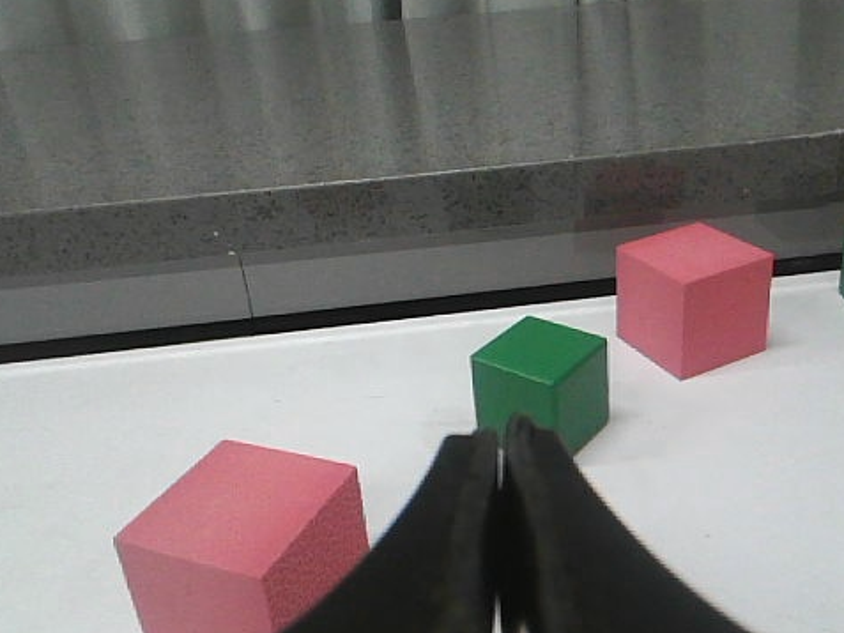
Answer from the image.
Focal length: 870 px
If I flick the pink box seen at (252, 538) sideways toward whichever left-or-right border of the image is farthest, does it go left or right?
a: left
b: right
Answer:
b: right
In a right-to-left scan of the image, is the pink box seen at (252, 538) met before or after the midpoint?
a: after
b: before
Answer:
a: after
